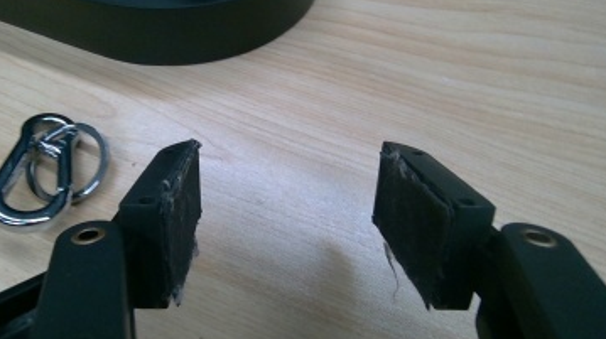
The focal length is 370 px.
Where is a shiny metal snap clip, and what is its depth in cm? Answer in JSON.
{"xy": [49, 130], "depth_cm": 13.3}
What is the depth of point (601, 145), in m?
0.147
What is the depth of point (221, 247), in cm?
11.9
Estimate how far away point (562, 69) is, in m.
0.169
